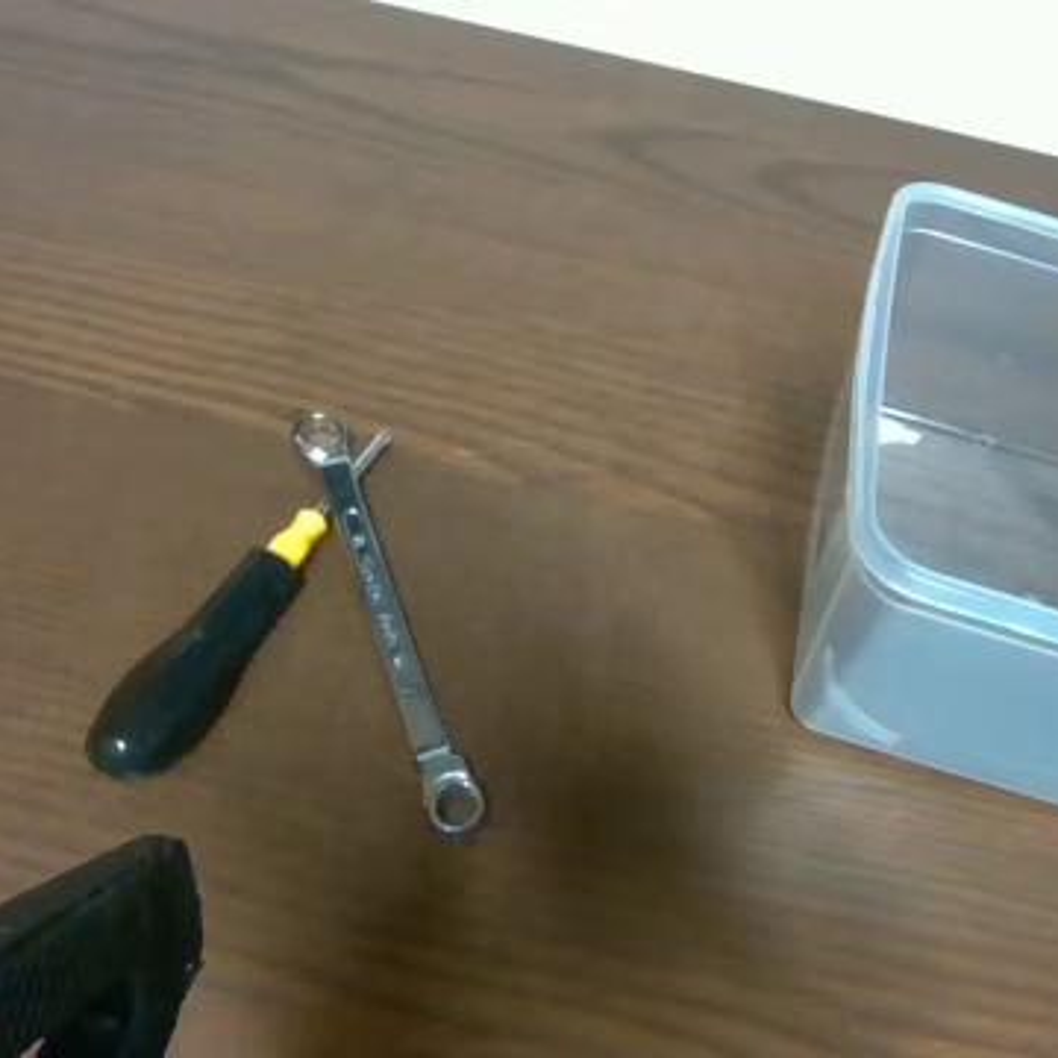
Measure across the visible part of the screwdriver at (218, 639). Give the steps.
Physical size ≈ 10.6 cm
Edge pixels: (106, 775), (328, 509)
Size in pixels = sqrt((328 - 106)^2 + (775 - 509)^2) = 346 px
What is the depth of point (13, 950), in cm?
7.1
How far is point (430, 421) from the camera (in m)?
0.364
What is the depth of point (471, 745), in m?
0.285
